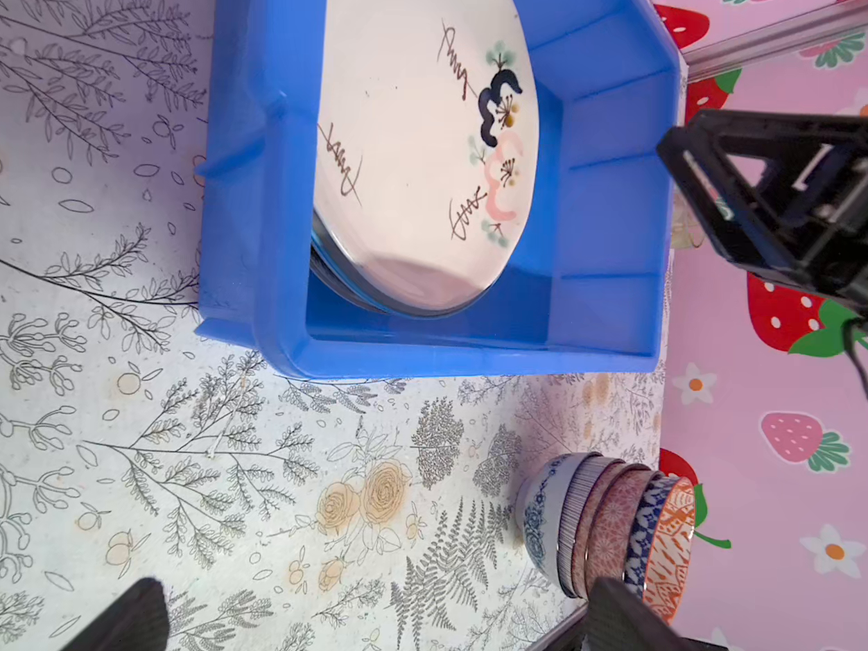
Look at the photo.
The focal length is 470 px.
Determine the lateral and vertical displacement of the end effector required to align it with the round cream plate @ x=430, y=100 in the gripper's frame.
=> You'd move 3.2 cm right and 8.1 cm up.
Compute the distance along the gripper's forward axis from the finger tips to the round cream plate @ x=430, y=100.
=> I'd say 23.8 cm.
